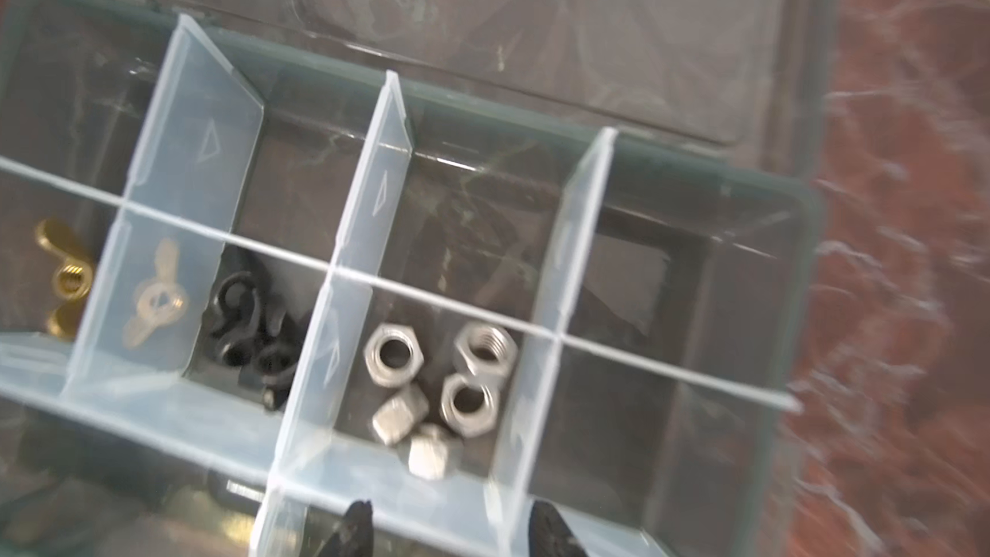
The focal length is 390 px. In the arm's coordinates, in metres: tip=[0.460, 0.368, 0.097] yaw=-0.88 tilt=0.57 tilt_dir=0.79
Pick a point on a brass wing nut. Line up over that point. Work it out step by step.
Brass wing nut: at (67, 285)
Where the gripper would land: (450, 455)
Offset right in the image ≈ -0.174 m
Offset up in the image ≈ 0.064 m
Image right, in the arm's axes = (cos(yaw), sin(yaw)) = (cos(-0.88), sin(-0.88)) = (0.637, -0.771)
Image up, in the arm's axes = (-sin(yaw), cos(yaw)) = (0.771, 0.637)
Move = offset right * image right + offset up * image up = -0.174 * (0.637, -0.771) + 0.064 * (0.771, 0.637) = (-0.061, 0.175) m
Goal = tip + move = (0.460, 0.368) + (-0.061, 0.175) = (0.399, 0.543) m
Distance to move = sqrt((-0.061)^2 + 0.175^2) = 0.185 m
Lined up before moving (within 0.02 m)? 0.185 >= 0.02, so no
